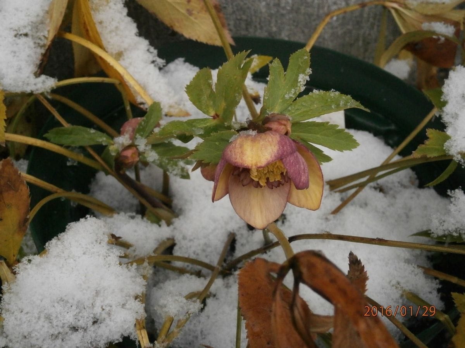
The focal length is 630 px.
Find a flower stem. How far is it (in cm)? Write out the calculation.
Pixel: (204, 291)
Opposite edges: (168, 343), (235, 234)
Size in the image = sqrt((235 - 168)**2 + (343 - 234)**2) = 128 px
Real size ~ 8.0 cm
Depth = focal length * real size / size in the image = 630 * 8.0 / 128 = 39.4 cm
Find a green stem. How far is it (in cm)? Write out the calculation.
Pixel: (53, 149)
Opposite edges: (4, 133), (102, 168)
Size in the image = sqrt((102 - 4)**2 + (168 - 133)**2) = 104 px
Real size ~ 6.7 cm
Depth = focal length * real size / size in the image = 630 * 6.7 / 104 = 40.6 cm
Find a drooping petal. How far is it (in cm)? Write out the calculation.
Pixel: (258, 149)
Opposite edges: (223, 155), (294, 144)
Size in the image = sqrt((294 - 223)**2 + (155 - 144)**2) = 72 px
Real size ~ 3.6 cm
Depth = focal length * real size / size in the image = 630 * 3.6 / 72 = 31.5 cm
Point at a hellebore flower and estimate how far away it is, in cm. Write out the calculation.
Pixel: (267, 176)
Opposite edges: (215, 174), (322, 179)
Size in the image = sqrt((322 - 215)**2 + (179 - 174)**2) = 107 px
Real size ~ 5.9 cm
Depth = focal length * real size / size in the image = 630 * 5.9 / 107 = 34.7 cm
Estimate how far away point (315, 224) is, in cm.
45.5
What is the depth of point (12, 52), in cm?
41.8
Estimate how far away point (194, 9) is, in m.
0.43
